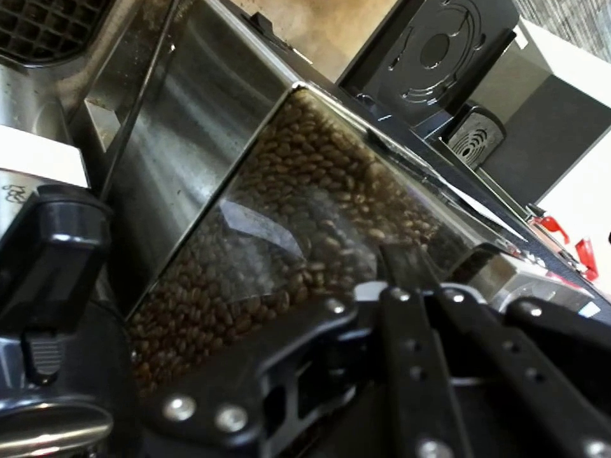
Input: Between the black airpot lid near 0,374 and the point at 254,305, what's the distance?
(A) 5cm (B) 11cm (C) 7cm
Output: (B)
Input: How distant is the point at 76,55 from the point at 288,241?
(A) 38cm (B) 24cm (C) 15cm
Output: (B)
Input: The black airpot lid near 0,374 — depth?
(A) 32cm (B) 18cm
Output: (B)
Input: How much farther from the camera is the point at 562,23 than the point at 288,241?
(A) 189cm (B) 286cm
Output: (A)
